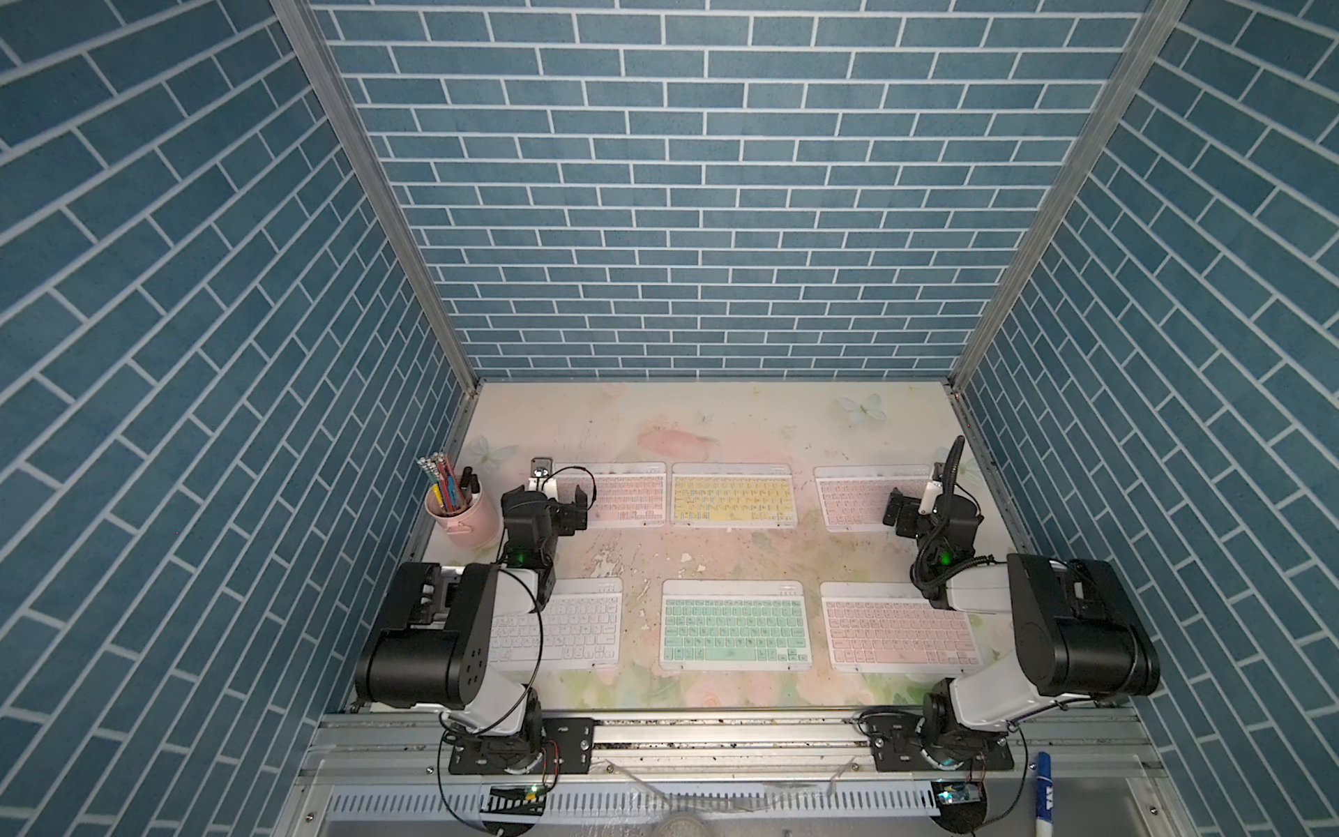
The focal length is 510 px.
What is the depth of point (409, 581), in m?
0.496
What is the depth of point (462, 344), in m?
1.186
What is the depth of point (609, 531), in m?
0.983
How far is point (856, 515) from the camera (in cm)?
100.4
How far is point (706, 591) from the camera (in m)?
0.903
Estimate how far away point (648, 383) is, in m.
1.273
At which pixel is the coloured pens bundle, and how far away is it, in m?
(452, 495), 0.883 m
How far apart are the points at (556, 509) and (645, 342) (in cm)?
49.5
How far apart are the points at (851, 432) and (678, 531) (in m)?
0.461
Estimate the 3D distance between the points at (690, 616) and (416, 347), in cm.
77.1
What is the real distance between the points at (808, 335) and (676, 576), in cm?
61.5
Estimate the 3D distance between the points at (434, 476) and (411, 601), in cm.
41.7
